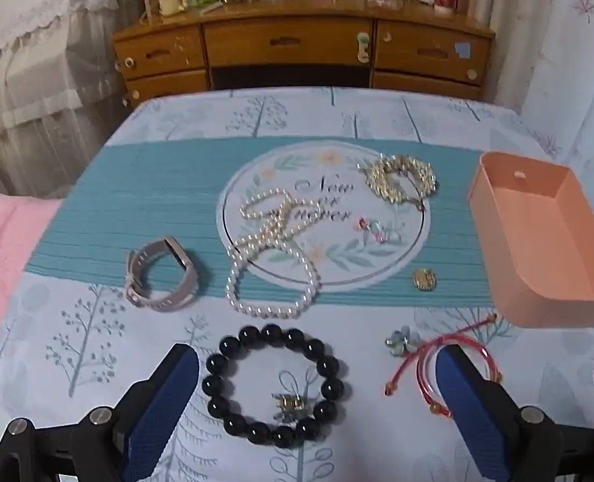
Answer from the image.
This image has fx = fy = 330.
> Depth of the surface at (94, 174) from the viewer? (in centimetres) Roughly is fine. Number only.
39
> Determine whether the surface at (195, 230) or the surface at (171, 360) is closer to the camera.
surface at (171, 360)
> How far does the surface at (195, 230) sit from the surface at (171, 360)? (in centimetres) Roughly is fine. Number only.
22
> The surface at (234, 201) further away than the surface at (438, 21)?
No.
> Measure the straight-line distance from the surface at (234, 201) to the surface at (94, 174). (in centimetres) Roughly is fine. Number only.
23
> Judging from the image, how far is the surface at (438, 21) from the surface at (366, 180)? (in centimetres) Roughly is fine. Number only.
72
> Is the surface at (248, 293) more distant from the camera than 40 cm?
No.
> How far away from the viewer does the surface at (366, 180) sit? (in centimetres) Roughly is fine. Number only.
33
